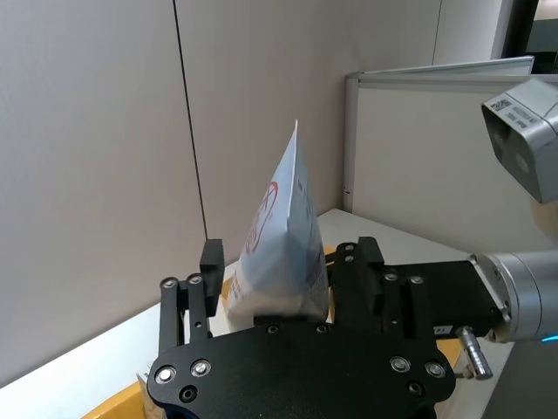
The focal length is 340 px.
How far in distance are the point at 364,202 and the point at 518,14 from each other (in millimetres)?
1409

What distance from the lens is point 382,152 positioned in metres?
0.864

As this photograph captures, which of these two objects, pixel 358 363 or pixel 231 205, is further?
pixel 231 205

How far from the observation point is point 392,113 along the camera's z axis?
2.658 ft

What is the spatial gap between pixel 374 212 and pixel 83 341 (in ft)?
2.386

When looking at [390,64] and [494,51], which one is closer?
[390,64]

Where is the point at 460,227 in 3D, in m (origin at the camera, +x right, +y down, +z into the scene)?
(0.418, 0.039, 0.780)

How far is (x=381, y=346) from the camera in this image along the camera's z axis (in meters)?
0.117

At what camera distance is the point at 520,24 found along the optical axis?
160.8 centimetres

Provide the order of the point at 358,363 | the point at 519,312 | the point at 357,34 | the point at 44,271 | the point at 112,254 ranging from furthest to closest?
the point at 357,34, the point at 112,254, the point at 44,271, the point at 519,312, the point at 358,363

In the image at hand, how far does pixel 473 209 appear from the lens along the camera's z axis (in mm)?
748

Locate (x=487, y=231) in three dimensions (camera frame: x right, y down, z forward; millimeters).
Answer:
(457, 46, 742)

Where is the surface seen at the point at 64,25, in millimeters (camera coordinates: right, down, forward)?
(-254, -220, 405)

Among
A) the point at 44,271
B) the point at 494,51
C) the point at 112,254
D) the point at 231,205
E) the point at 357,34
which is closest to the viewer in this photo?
the point at 44,271

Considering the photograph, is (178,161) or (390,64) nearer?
(178,161)

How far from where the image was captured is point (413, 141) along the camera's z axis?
796 mm

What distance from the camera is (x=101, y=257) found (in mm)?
531

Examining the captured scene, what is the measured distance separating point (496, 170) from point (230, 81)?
1.820 feet

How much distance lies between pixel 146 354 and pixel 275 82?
549 millimetres

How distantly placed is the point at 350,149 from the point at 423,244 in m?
0.312

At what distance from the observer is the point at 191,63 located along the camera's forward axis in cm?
54.5

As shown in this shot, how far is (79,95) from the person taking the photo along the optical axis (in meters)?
0.440

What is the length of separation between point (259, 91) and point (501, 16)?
1453mm
